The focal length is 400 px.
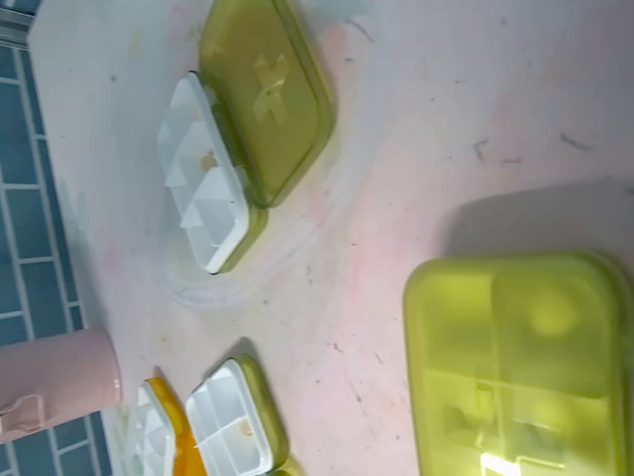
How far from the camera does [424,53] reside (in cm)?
14.2

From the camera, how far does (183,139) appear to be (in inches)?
10.19

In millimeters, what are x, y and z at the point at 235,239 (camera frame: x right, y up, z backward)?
(-42, -2, -235)

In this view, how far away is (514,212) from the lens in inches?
4.72

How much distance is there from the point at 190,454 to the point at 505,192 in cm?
34.4

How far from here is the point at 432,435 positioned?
13.1 cm

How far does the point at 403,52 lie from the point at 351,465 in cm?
17.9

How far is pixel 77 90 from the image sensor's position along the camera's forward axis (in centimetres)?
46.6

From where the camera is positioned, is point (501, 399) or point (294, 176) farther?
point (294, 176)

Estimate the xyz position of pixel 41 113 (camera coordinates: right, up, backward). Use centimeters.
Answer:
(-36.0, 15.3, -65.0)

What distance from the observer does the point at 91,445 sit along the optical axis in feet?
2.12

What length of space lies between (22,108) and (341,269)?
618 millimetres

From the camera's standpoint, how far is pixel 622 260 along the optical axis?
9.6 cm

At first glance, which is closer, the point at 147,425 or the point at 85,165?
the point at 147,425

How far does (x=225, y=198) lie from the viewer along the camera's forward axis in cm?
23.4

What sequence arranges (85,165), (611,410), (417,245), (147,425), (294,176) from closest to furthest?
(611,410), (417,245), (294,176), (147,425), (85,165)

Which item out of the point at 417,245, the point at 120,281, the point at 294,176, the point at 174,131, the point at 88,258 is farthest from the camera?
the point at 88,258

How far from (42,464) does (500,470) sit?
692 mm

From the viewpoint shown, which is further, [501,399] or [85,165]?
[85,165]

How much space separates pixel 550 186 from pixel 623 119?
25 millimetres

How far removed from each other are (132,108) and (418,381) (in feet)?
1.05

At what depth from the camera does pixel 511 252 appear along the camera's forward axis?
12.1 centimetres

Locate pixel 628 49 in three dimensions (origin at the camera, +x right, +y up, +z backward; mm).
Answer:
(81, 46, -93)
